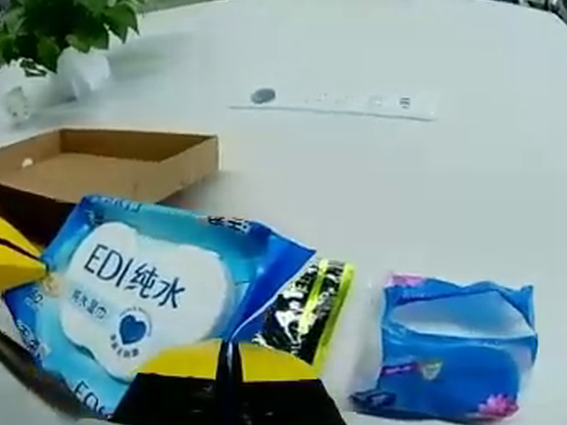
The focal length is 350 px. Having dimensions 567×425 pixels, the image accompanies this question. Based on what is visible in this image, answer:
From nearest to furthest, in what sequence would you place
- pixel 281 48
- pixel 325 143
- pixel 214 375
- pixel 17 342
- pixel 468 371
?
1. pixel 214 375
2. pixel 468 371
3. pixel 17 342
4. pixel 325 143
5. pixel 281 48

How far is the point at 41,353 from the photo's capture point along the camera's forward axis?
0.144 meters

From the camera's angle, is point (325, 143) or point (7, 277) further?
point (325, 143)

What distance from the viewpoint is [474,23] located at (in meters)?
0.597

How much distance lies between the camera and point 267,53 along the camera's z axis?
613 millimetres

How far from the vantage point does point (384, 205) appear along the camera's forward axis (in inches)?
13.47

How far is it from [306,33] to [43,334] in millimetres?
694

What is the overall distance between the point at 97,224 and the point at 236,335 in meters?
0.122

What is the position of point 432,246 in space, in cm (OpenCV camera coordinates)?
(14.0, 3.3, 30.2)

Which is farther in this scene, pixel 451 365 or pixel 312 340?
pixel 312 340

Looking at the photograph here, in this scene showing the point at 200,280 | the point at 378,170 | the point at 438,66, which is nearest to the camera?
the point at 200,280

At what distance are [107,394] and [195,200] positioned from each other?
283mm

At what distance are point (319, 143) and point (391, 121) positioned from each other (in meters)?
0.102

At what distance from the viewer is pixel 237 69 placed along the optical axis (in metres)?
0.586

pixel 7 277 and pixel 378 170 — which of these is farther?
pixel 378 170

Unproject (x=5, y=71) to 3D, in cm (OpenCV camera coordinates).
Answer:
(-132.5, -66.9, 116.2)

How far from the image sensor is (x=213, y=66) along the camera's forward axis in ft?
2.026

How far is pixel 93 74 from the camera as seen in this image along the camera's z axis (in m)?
0.645

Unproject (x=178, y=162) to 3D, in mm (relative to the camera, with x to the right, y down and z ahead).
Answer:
(-99, -47, 315)

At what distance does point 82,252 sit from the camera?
176mm

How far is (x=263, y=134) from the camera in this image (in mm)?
445

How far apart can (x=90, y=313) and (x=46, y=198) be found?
227 mm

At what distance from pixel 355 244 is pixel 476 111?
0.274m
